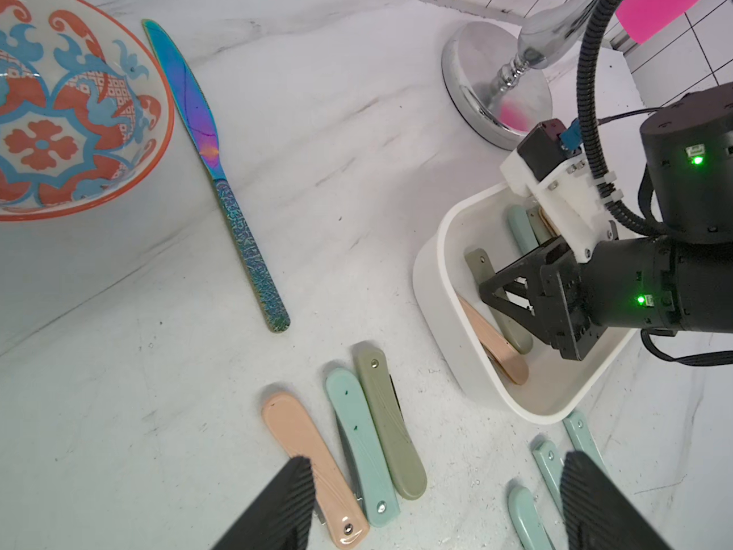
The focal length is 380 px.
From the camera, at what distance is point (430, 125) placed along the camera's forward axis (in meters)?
0.367

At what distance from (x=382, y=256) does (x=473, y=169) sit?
0.144 m

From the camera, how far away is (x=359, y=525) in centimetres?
24.9

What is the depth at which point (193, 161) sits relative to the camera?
0.898 ft

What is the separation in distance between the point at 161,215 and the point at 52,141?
62 mm

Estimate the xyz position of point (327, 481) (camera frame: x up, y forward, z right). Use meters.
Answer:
(-0.118, 0.247, -0.021)

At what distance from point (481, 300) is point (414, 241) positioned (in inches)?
3.09

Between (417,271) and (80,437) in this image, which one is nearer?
(80,437)

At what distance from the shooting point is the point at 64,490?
8.41 inches

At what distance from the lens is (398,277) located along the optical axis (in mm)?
311

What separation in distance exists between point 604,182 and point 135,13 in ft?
1.097

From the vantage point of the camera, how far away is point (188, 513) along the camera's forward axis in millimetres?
227

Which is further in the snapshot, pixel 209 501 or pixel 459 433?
pixel 459 433

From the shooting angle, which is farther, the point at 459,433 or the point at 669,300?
the point at 459,433

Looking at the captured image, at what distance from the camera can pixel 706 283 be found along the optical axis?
17.9cm

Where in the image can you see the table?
(95, 383)

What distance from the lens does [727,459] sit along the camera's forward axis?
0.420 m

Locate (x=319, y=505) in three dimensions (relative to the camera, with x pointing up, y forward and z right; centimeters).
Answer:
(-13.1, 24.7, -2.6)
